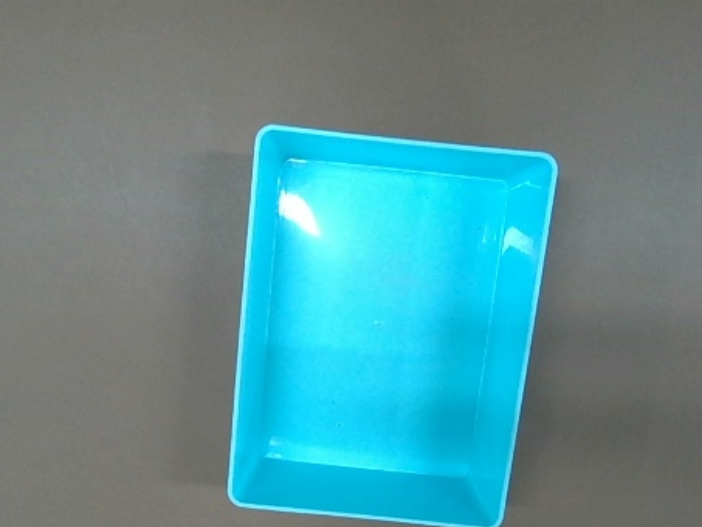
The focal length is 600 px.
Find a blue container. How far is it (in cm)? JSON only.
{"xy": [395, 251], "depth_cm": 58.7}
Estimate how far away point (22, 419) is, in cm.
61.8
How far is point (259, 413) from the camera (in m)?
0.600
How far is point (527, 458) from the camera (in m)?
0.621
